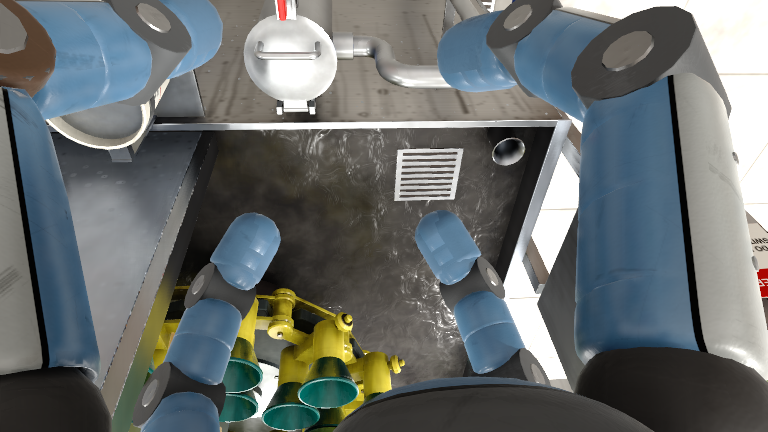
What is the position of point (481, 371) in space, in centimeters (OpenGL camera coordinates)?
(3.5, -5.7, -16.6)

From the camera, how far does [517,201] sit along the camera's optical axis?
3.001 ft

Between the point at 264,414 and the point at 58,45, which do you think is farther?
the point at 264,414

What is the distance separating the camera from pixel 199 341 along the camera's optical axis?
160mm

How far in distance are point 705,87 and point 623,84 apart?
12 millimetres

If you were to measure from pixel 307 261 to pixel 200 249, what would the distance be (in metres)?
0.220

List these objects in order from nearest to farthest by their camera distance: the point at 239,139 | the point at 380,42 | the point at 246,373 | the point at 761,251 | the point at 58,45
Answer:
1. the point at 58,45
2. the point at 761,251
3. the point at 380,42
4. the point at 246,373
5. the point at 239,139

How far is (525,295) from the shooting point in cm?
231.8

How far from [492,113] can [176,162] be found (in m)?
0.493

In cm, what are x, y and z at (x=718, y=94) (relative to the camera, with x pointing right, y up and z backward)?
(5.6, 2.0, -7.6)

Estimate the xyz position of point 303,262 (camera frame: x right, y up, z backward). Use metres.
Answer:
(-0.175, -0.101, -0.994)

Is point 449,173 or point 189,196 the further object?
point 449,173

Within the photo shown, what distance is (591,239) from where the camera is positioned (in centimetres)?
6.8

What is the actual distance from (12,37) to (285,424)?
2.617ft

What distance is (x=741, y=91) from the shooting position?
1.617 m

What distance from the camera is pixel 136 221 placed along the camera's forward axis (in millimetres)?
595

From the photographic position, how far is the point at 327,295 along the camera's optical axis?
3.533 feet

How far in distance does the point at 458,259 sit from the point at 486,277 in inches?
0.51

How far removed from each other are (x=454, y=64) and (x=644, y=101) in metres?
0.071

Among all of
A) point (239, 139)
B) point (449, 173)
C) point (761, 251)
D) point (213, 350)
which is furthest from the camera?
point (449, 173)

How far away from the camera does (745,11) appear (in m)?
1.424

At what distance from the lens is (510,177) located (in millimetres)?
884
